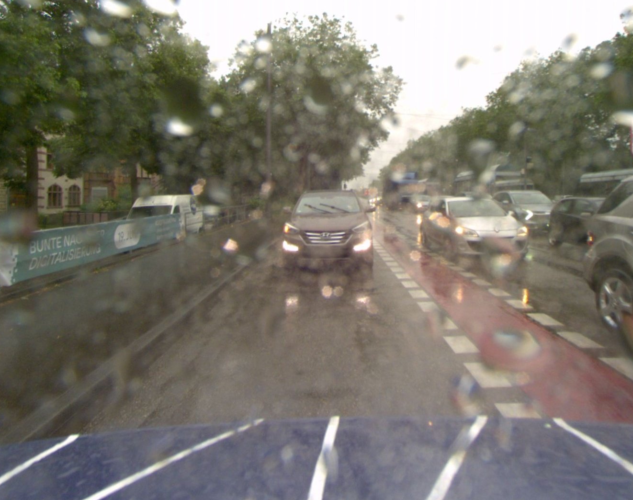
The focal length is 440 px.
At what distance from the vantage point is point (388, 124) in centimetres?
4751

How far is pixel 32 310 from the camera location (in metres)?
6.52

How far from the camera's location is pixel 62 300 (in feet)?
24.0

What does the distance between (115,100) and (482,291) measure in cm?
1958

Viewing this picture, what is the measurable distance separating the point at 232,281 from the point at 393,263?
4.03 m

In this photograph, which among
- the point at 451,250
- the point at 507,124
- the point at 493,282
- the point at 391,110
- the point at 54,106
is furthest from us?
the point at 507,124

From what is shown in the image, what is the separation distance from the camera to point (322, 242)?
835 centimetres

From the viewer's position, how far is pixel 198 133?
31.6 m

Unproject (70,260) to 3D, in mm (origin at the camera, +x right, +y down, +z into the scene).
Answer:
(-4286, 150, 7917)

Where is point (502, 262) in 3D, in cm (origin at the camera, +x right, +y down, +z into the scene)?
(395, 25, 915)

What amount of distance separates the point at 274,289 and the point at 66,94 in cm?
980

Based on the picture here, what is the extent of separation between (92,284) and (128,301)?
2078mm

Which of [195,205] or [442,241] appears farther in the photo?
[195,205]

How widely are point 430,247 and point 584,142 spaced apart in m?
50.1

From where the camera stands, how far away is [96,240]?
8.79m

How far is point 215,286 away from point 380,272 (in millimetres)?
3417

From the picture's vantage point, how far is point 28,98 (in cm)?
1105

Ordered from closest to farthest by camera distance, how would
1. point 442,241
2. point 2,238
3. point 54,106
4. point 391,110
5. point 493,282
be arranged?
point 493,282 < point 442,241 < point 54,106 < point 2,238 < point 391,110

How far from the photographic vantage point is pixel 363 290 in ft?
25.6

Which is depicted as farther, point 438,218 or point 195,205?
point 195,205

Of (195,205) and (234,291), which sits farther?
(195,205)

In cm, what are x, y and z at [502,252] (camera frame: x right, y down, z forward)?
(394, 3, 909)

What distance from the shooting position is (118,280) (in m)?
9.49
